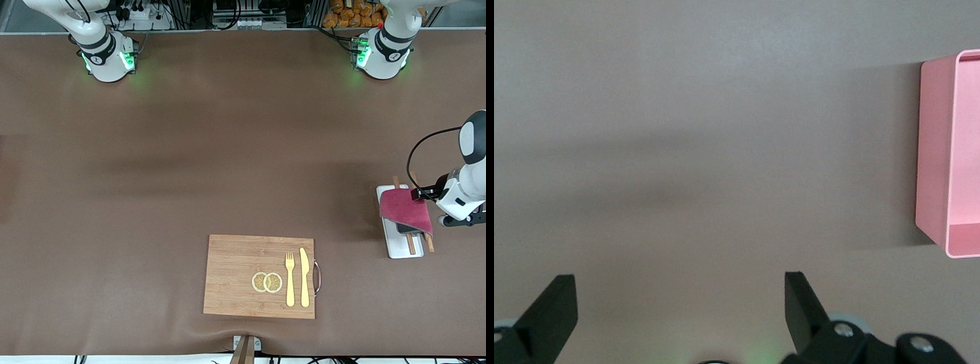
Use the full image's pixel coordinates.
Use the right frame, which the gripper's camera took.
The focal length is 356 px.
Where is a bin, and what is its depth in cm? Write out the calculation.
Location: (937, 157)
Opposite edges: (955, 55), (955, 257)
Size in pixels = 257 − 55 = 202 px
Actual size ≈ 31.6 cm
Distance = focal length × actual size / size in pixels = 356 × 31.6 / 202 = 55.7 cm
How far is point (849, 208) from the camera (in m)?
0.650
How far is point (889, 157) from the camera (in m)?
0.633
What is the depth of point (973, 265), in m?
0.669
